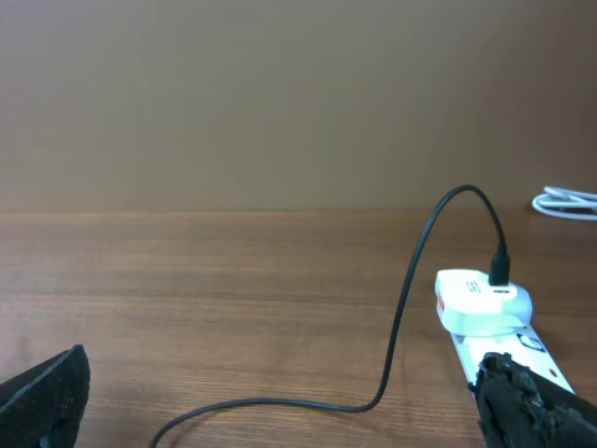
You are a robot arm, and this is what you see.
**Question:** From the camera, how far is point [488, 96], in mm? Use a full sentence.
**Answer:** Point [488, 96] has a depth from the camera of 559 millimetres.

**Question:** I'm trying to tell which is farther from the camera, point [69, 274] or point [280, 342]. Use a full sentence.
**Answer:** Between point [69, 274] and point [280, 342], the object deeper in the scene is point [69, 274].

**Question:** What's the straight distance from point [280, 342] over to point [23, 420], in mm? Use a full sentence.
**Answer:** A straight line from point [280, 342] to point [23, 420] would be 313 millimetres long.

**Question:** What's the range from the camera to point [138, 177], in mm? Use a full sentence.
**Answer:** Looking through the camera, point [138, 177] is about 636 millimetres away.

